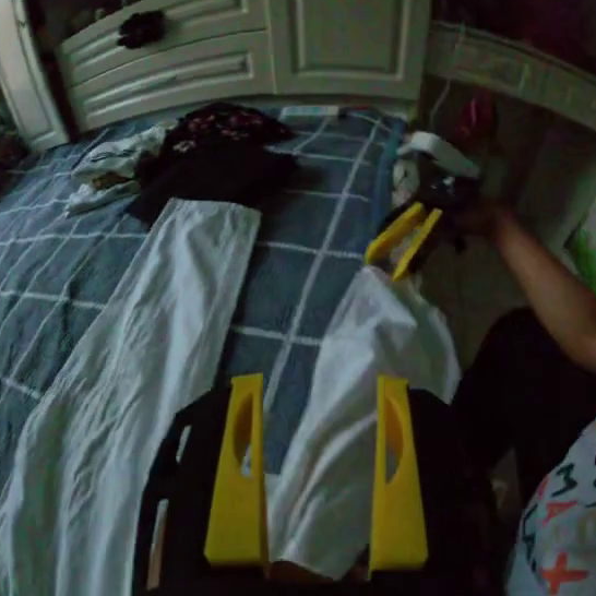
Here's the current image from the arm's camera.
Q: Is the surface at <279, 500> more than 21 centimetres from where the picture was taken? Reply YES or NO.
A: YES
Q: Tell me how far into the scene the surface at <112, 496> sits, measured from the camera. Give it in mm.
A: 291 millimetres
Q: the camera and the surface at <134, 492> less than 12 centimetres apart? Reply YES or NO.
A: NO
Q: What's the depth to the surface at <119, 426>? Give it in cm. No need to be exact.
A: 36 centimetres
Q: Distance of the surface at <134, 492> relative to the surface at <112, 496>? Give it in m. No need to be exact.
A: 0.03 metres
